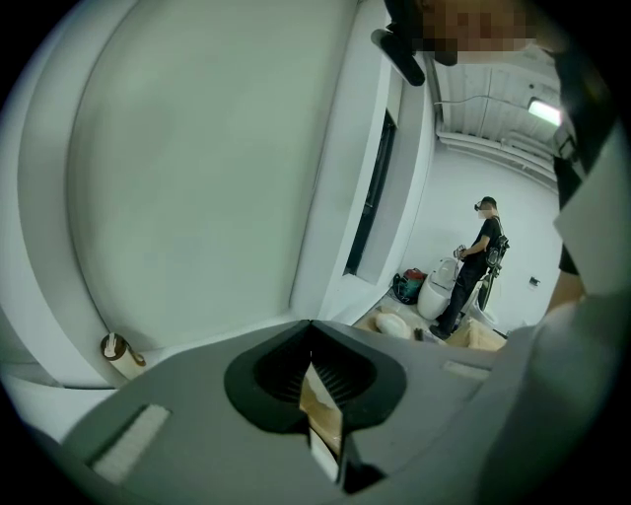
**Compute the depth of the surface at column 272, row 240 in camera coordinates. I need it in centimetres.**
55.2cm

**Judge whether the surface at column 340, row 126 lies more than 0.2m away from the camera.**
yes

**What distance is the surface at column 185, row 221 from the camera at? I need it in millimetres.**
327mm

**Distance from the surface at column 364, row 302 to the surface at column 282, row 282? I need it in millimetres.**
802mm

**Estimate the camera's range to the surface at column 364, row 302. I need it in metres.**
1.166m

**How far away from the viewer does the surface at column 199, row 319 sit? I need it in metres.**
0.443m

